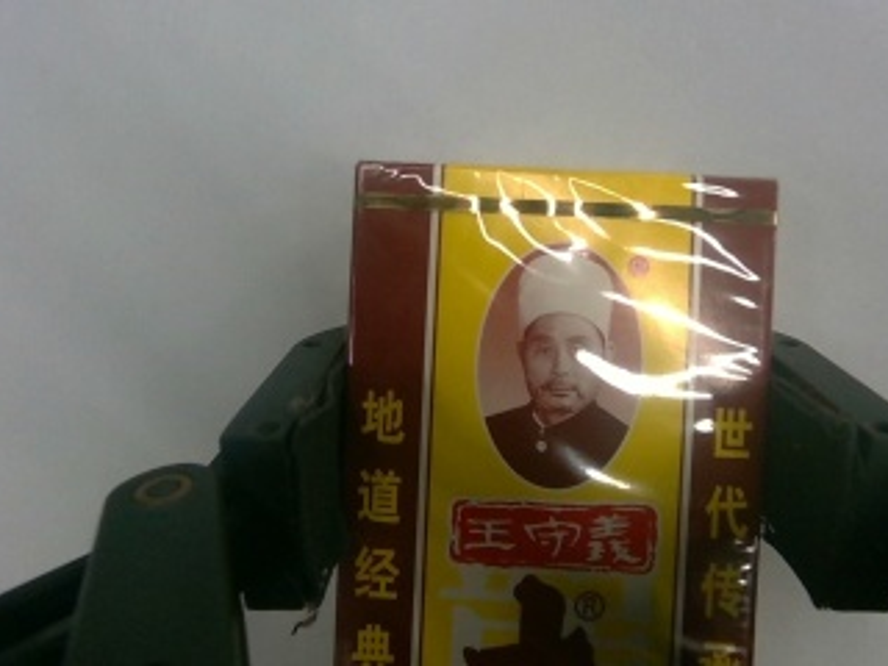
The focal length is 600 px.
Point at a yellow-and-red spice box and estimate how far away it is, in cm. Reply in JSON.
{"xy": [561, 289], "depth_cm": 7.4}
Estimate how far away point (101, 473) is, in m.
0.111
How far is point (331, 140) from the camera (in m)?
0.108
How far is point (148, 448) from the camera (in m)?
0.111
